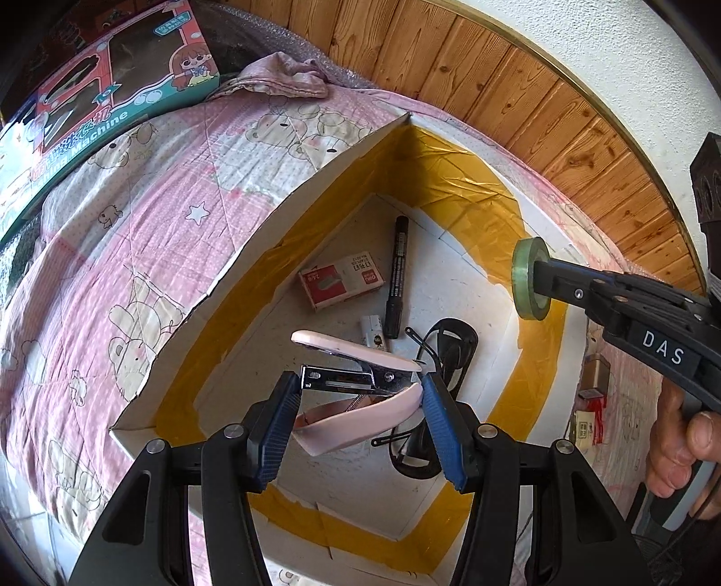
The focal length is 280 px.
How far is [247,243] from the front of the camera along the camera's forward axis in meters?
0.127

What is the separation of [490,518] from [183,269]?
0.284 meters

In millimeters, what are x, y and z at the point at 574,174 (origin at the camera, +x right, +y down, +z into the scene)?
(410, -252, 367)

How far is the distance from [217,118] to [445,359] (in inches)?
16.43

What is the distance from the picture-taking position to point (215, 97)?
0.270 meters

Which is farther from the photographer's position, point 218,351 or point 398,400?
point 218,351

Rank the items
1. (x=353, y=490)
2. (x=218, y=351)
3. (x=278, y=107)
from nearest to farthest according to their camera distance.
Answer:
(x=218, y=351), (x=353, y=490), (x=278, y=107)

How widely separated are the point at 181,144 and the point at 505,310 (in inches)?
18.19

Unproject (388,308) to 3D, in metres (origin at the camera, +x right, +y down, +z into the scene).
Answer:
(0.025, 0.002, 0.252)

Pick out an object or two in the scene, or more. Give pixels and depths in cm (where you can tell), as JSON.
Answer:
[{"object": "small brown box", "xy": [597, 374]}, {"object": "red staple box", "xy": [340, 281], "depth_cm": 24.3}, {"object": "black marker", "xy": [395, 275], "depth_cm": 26.1}, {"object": "tape roll", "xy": [527, 280], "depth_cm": 12.0}, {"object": "red-and-white packet", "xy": [586, 428]}, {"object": "pink stapler", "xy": [360, 352], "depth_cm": 11.2}]

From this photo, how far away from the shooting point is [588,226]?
1.389 feet

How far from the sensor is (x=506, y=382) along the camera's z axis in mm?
239

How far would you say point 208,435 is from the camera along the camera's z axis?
18.0 cm

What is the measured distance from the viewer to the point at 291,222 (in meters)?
0.165

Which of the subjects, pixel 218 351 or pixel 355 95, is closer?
pixel 218 351

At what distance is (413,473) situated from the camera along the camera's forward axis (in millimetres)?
199

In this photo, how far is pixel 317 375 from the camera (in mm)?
111

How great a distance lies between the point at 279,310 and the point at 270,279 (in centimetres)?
5.0
